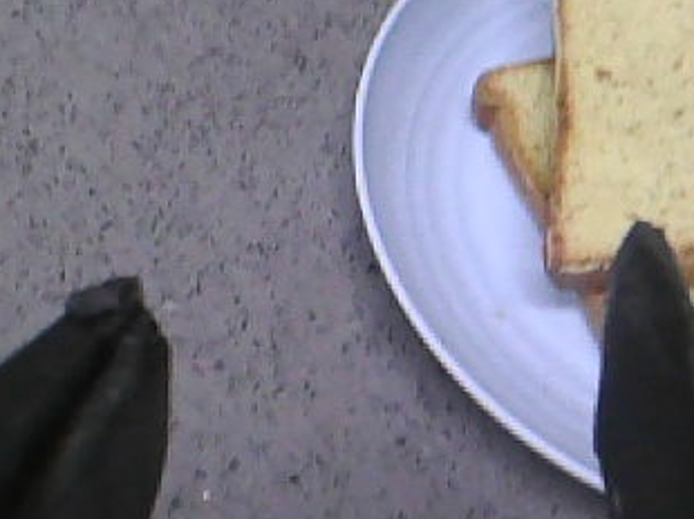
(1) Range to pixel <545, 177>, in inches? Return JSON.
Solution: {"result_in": 12.2}
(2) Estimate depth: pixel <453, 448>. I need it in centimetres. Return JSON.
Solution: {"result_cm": 29.2}
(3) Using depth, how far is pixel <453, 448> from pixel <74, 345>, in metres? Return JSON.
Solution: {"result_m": 0.204}
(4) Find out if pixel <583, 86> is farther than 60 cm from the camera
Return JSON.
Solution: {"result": false}
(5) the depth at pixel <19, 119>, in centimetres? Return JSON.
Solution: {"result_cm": 34.3}
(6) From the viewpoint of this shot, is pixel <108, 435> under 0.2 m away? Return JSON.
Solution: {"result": true}
